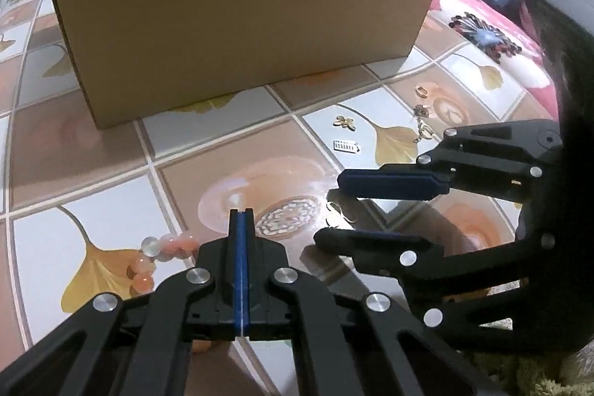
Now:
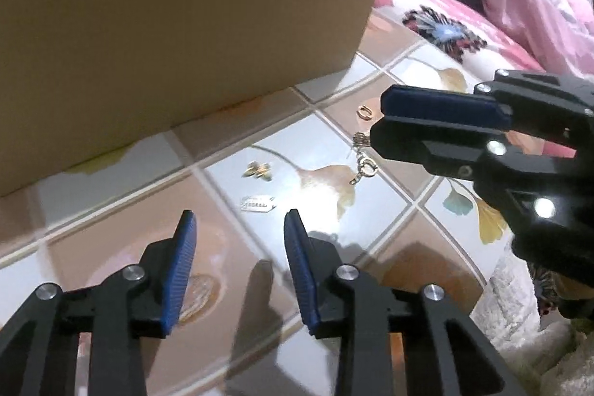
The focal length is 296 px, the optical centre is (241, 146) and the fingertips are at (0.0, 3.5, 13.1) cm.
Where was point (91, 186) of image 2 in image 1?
[201, 122]
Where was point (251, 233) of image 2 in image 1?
[343, 167]
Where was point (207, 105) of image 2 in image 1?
[294, 70]
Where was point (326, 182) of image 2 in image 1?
[396, 138]
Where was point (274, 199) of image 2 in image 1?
[358, 145]
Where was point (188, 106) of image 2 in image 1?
[278, 69]
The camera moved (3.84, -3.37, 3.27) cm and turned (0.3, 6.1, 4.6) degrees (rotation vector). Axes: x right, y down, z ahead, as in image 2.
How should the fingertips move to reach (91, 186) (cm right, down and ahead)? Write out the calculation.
Match in image 1: (201, 122)
Lens distortion: too large to triangulate
Depth ≈ 15.1 cm
Right of the camera ≈ -8.5 cm
Down from the camera ≈ 2.3 cm
From the fingertips = (right, down, depth) - fingertips = (-8.5, 2.3, 15.1) - (0.0, 3.5, 13.1) = (-8.5, -1.2, 2.0) cm
Between the fingers? no
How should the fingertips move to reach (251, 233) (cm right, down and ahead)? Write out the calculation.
Match in image 1: (343, 167)
Lens distortion: small
Corrected for the turn = (343, 167) rotated by (-0.3, -6.1, -4.6) degrees = (310, 161)
Shift in y = 161 - 233 = -72 px
Pixels from centre = 161 - 146 = 15 px
Depth = (focal length * move down - pixels from centre * move ahead) / shift = (296 * (-3.37) - 15 * 3.27) / (-72) = (-997.52 - 49.05) / (-72) = -1046.57 / (-72) = 14.5 cm
Right of the camera = (x - centre x) * depth / focal length = (251 - 241) * 14.5 / 296 = 0.5 cm
Down from the camera = (y - centre y) * depth / focal length = (233 - 146) * 14.5 / 296 = 4.3 cm
From the fingertips = (right, down, depth) - fingertips = (0.5, 4.3, 14.5) - (0.0, 3.5, 13.1) = (0.5, 0.8, 1.4) cm
Between the fingers? maybe
